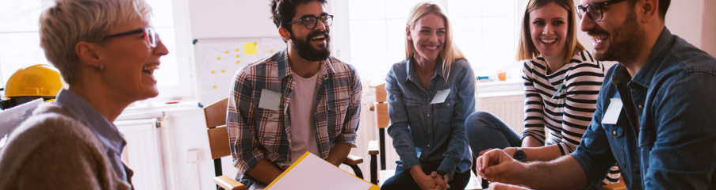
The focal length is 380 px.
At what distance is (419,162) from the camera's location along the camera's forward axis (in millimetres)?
1880

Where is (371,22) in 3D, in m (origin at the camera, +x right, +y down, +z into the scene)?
(0.11, -0.59, 3.10)

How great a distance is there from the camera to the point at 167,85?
2.95 m

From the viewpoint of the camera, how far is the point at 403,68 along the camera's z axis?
201 centimetres

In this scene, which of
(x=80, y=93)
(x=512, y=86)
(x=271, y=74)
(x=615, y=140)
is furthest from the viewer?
(x=512, y=86)

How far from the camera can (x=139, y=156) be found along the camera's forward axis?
260 cm

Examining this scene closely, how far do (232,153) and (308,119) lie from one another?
1.20 ft

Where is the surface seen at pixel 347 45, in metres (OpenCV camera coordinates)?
(-0.08, -0.39, 3.03)

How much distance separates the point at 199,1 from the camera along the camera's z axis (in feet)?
8.36

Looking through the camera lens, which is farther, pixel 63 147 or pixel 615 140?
pixel 615 140

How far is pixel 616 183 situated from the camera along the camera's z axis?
141cm

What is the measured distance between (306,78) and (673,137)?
1.35 metres

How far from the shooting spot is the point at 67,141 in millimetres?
696

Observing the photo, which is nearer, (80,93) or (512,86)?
(80,93)

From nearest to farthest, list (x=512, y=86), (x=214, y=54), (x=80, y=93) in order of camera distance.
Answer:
1. (x=80, y=93)
2. (x=214, y=54)
3. (x=512, y=86)

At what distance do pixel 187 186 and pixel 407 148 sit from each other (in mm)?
1802

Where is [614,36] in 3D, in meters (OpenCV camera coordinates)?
(0.69, -0.16, 1.01)

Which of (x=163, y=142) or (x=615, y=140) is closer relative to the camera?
(x=615, y=140)

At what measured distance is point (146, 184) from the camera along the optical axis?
265 cm

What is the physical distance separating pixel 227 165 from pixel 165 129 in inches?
19.0

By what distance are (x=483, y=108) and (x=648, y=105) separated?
2.00m

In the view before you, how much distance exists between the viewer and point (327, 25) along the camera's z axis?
5.79 ft

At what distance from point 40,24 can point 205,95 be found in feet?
6.26
